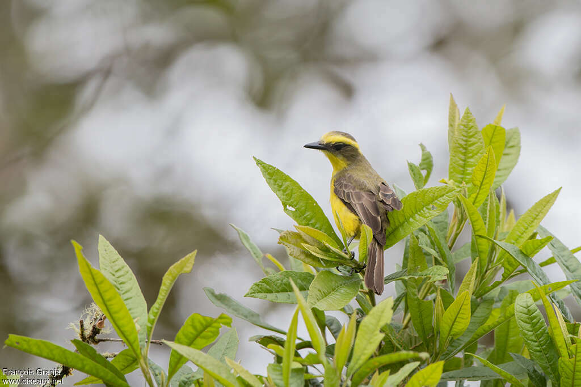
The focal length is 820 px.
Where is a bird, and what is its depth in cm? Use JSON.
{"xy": [358, 199], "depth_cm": 63.0}
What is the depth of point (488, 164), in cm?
46.2
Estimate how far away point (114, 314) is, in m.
0.389
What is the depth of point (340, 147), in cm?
79.5
